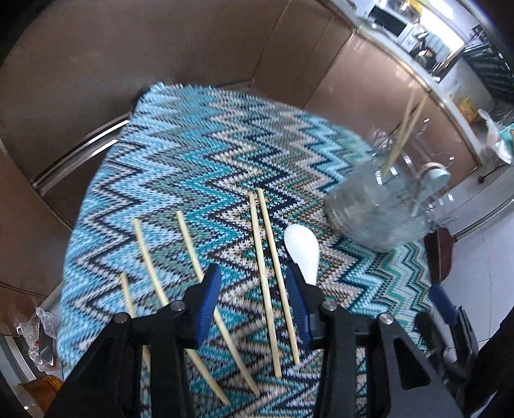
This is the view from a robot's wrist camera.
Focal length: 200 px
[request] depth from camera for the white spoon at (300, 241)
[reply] about 21 cm
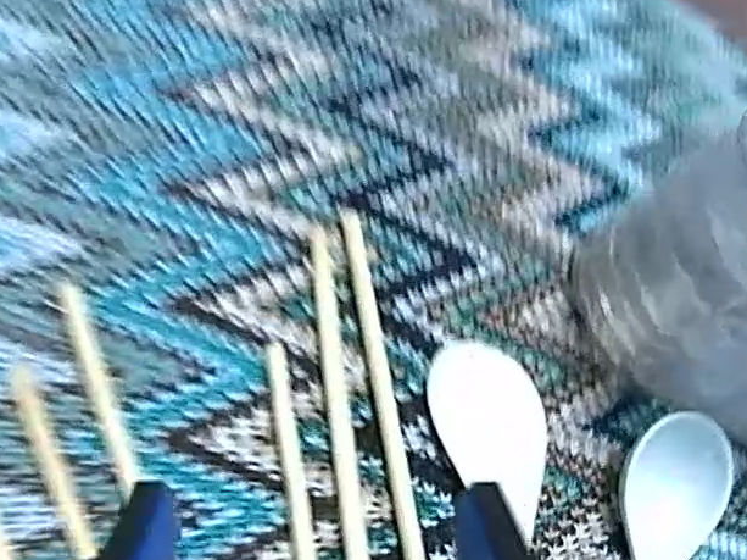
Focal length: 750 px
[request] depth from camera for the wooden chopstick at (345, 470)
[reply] about 21 cm
